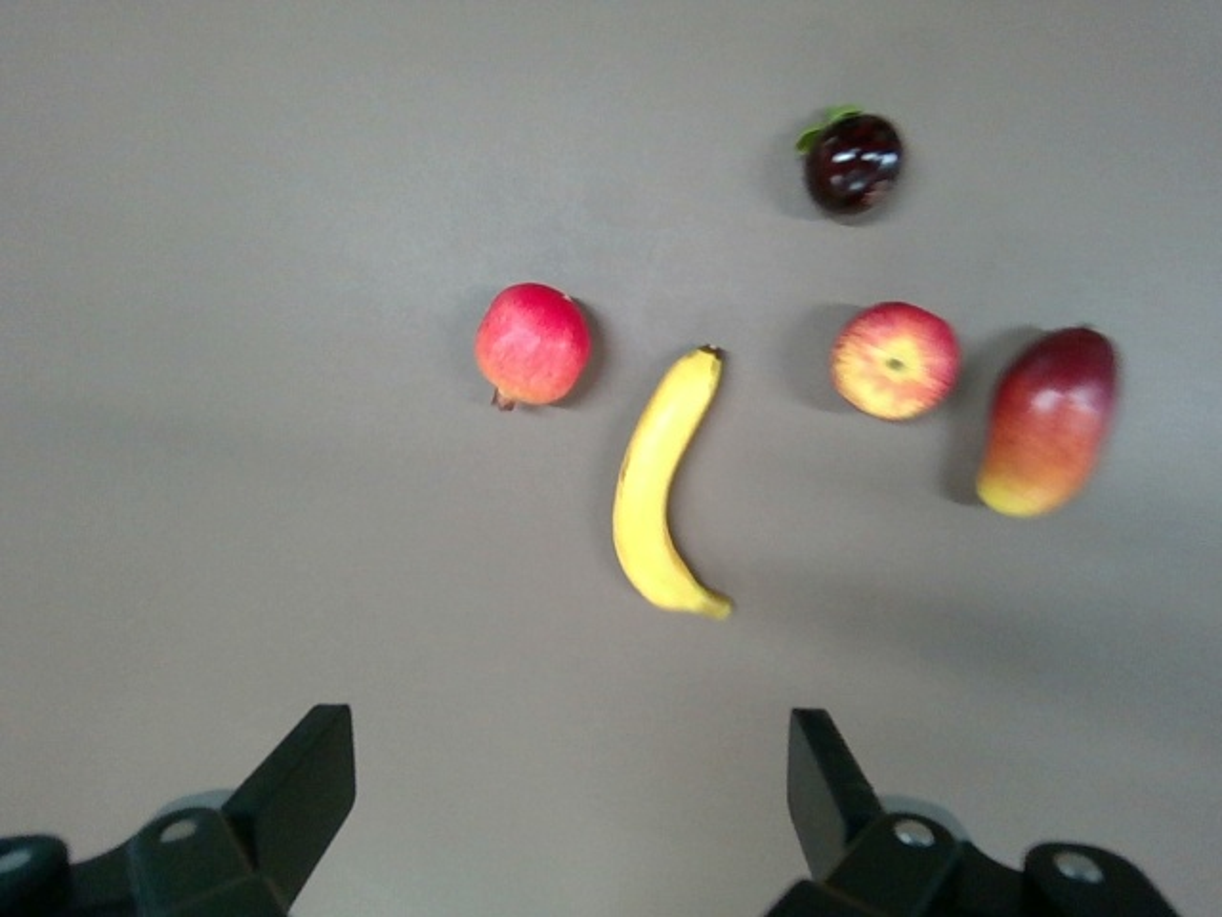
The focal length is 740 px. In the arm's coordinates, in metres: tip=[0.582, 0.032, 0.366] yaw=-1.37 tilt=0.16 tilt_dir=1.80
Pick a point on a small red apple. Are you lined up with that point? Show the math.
Small red apple: at (898, 352)
Where the gripper would land: (689, 502)
Error right in the image ~ 0.130 m
Error up in the image ~ 0.100 m
Image right, in the arm's axes = (cos(yaw), sin(yaw)) = (cos(-1.37), sin(-1.37)) = (0.199, -0.980)
Image up, in the arm's axes = (-sin(yaw), cos(yaw)) = (0.980, 0.199)
Move = error right * image right + error up * image up = 0.130 * (0.199, -0.980) + 0.100 * (0.980, 0.199) = (0.124, -0.108) m
Target = tip + move = (0.582, 0.032) + (0.124, -0.108) = (0.706, -0.076) m
Length of the move = sqrt(0.124**2 + (-0.108)**2) = 0.164 m
Lined up (within 0.02 m)? 0.164 >= 0.02, so no
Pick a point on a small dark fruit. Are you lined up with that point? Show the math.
Small dark fruit: at (854, 153)
Where the gripper would land: (689, 502)
Error right in the image ~ 0.106 m
Error up in the image ~ 0.219 m
Image right, in the arm's axes = (cos(yaw), sin(yaw)) = (cos(-1.37), sin(-1.37)) = (0.199, -0.980)
Image up, in the arm's axes = (-sin(yaw), cos(yaw)) = (0.980, 0.199)
Move = error right * image right + error up * image up = 0.106 * (0.199, -0.980) + 0.219 * (0.980, 0.199) = (0.236, -0.060) m
Target = tip + move = (0.582, 0.032) + (0.236, -0.060) = (0.818, -0.028) m
Length of the move = sqrt(0.236**2 + (-0.060)**2) = 0.244 m
Lined up (within 0.02 m)? 0.244 >= 0.02, so no
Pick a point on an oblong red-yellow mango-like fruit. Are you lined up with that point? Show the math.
Oblong red-yellow mango-like fruit: at (1054, 400)
Where the gripper would land: (689, 502)
Error right in the image ~ 0.220 m
Error up in the image ~ 0.069 m
Image right, in the arm's axes = (cos(yaw), sin(yaw)) = (cos(-1.37), sin(-1.37)) = (0.199, -0.980)
Image up, in the arm's axes = (-sin(yaw), cos(yaw)) = (0.980, 0.199)
Move = error right * image right + error up * image up = 0.220 * (0.199, -0.980) + 0.069 * (0.980, 0.199) = (0.111, -0.202) m
Target = tip + move = (0.582, 0.032) + (0.111, -0.202) = (0.693, -0.170) m
Length of the move = sqrt(0.111**2 + (-0.202)**2) = 0.230 m
Lined up (within 0.02 m)? 0.230 >= 0.02, so no
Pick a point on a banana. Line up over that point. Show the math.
Banana: at (673, 415)
Where the gripper would land: (689, 502)
Error right in the image ~ -0.007 m
Error up in the image ~ 0.064 m
Image right, in the arm's axes = (cos(yaw), sin(yaw)) = (cos(-1.37), sin(-1.37)) = (0.199, -0.980)
Image up, in the arm's axes = (-sin(yaw), cos(yaw)) = (0.980, 0.199)
Move = error right * image right + error up * image up = -0.007 * (0.199, -0.980) + 0.064 * (0.980, 0.199) = (0.061, 0.020) m
Target = tip + move = (0.582, 0.032) + (0.061, 0.020) = (0.643, 0.052) m
Length of the move = sqrt(0.061**2 + 0.020**2) = 0.064 m
Already lined up (within 0.02 m)? 0.064 >= 0.02, so no
